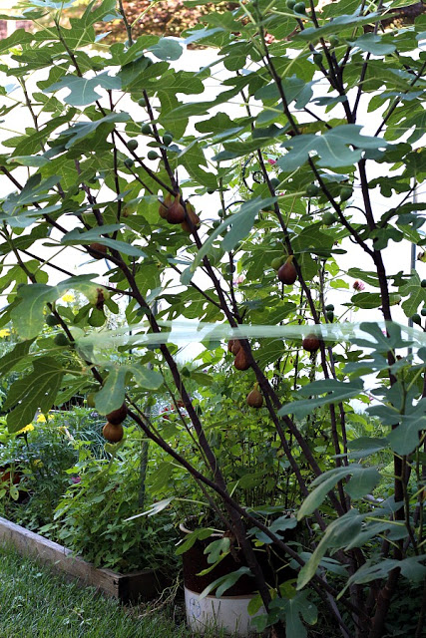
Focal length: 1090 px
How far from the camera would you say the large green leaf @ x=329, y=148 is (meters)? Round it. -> 2.32
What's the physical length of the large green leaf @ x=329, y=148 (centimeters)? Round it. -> 23
